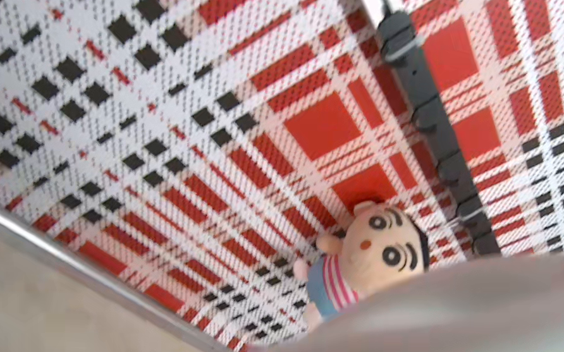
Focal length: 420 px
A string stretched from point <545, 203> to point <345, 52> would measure 39.7 centimeters.
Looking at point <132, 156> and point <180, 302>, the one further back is point <180, 302>.
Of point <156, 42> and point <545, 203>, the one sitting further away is point <545, 203>.
